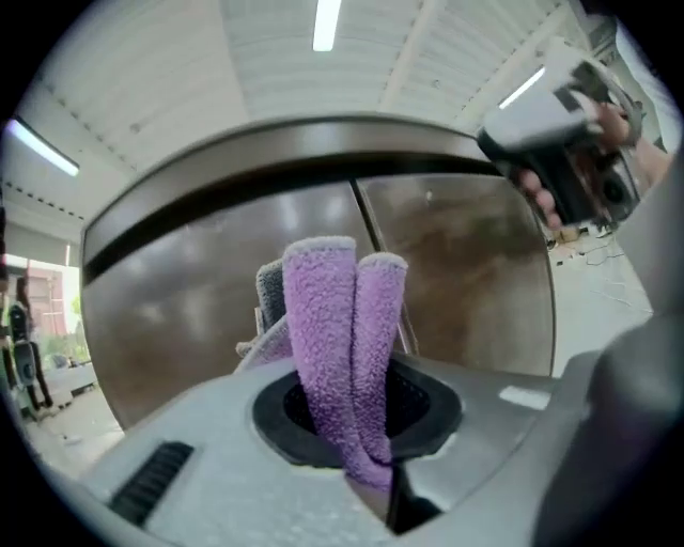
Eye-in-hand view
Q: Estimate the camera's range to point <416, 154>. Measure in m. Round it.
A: Around 0.14 meters.
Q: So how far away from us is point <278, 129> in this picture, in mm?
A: Estimated at 116 millimeters.
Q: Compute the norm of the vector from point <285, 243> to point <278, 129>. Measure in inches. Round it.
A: Roughly 4 inches.
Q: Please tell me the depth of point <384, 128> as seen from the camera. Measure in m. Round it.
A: Close to 0.14 meters.
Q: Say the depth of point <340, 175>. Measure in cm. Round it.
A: Somewhere near 13 centimeters.
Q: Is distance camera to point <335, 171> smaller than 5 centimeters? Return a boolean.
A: False
